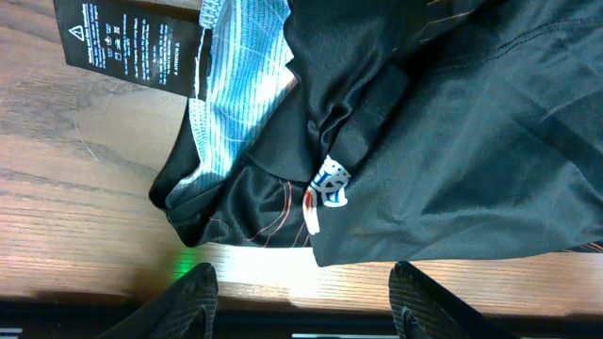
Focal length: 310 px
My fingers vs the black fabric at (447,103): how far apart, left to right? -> right 2.4 inches
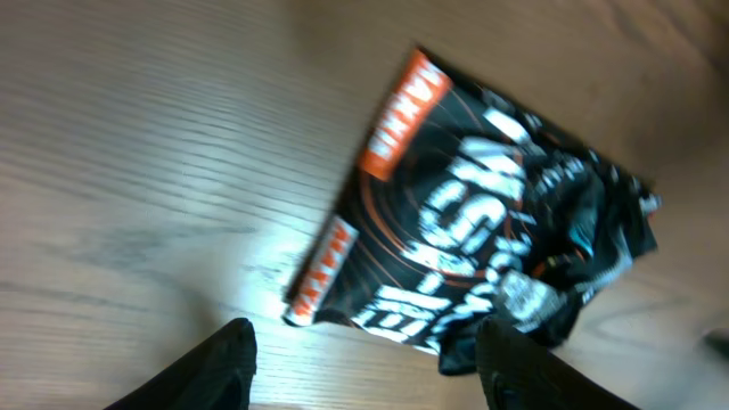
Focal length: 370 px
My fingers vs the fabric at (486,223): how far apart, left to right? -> right 2.8 inches
